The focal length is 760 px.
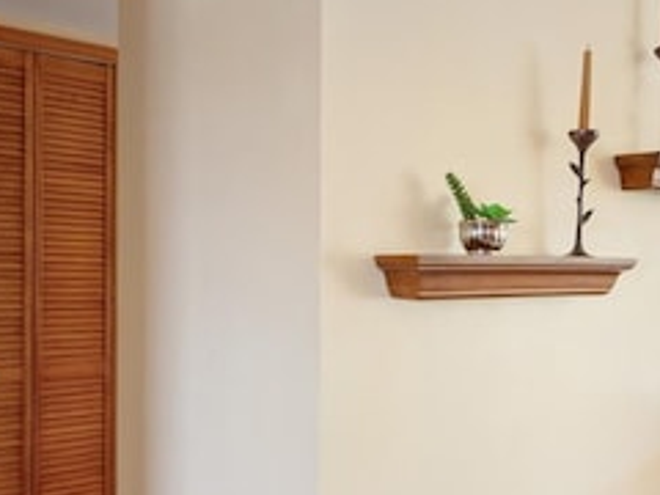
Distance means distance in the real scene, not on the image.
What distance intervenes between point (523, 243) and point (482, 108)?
280 millimetres

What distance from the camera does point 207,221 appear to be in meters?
1.58

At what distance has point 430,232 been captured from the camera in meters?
1.39

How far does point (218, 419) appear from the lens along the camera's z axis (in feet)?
5.01

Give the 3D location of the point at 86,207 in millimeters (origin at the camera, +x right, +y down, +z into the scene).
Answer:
(-935, -149, 2816)

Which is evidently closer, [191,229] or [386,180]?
[386,180]

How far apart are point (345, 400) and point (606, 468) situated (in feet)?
2.52

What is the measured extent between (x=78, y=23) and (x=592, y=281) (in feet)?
6.73

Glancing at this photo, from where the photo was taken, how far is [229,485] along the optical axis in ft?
4.87

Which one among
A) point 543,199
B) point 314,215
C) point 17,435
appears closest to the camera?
point 314,215

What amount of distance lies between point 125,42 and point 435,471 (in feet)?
4.35

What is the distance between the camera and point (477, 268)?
130 cm

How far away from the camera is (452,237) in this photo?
1423 mm

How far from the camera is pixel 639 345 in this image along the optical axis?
1.81 m

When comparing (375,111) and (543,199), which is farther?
(543,199)

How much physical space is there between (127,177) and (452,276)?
99 cm

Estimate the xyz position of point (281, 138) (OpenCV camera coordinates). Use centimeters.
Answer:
(-9, -19, 135)

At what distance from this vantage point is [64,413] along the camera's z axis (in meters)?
2.73

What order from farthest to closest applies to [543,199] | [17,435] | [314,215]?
1. [17,435]
2. [543,199]
3. [314,215]

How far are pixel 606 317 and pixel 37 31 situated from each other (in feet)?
7.08

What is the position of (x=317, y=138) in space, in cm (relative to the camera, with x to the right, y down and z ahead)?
(-3, -18, 126)

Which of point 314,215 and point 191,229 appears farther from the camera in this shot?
point 191,229

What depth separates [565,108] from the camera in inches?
64.5
